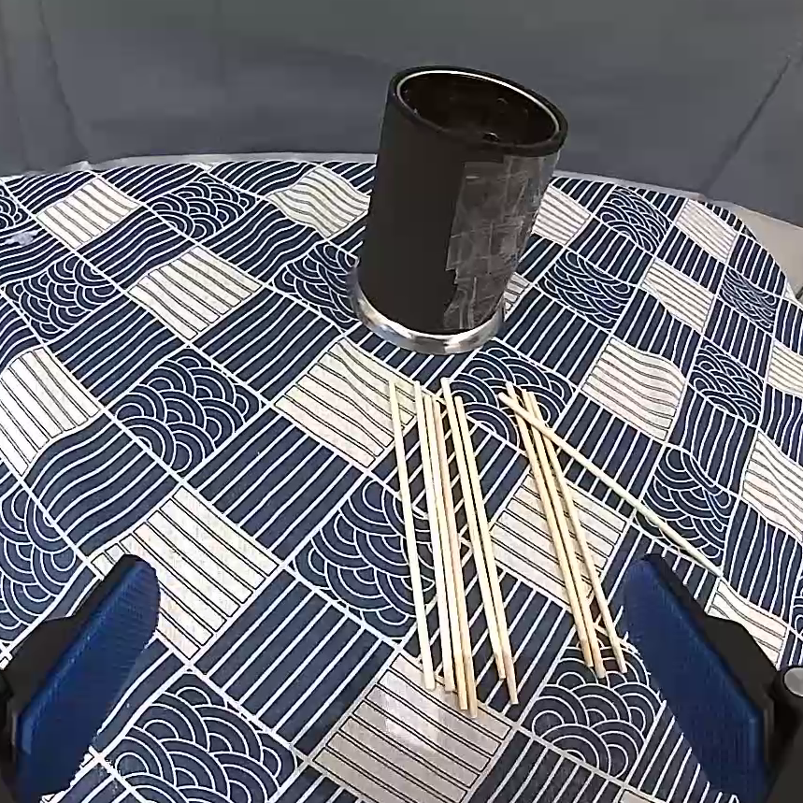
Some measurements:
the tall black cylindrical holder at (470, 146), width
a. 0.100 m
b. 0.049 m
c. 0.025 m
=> a
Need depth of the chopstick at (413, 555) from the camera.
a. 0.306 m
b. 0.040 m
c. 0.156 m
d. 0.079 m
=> a
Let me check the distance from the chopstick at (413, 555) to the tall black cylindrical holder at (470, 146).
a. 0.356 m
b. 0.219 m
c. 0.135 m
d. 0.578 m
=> b
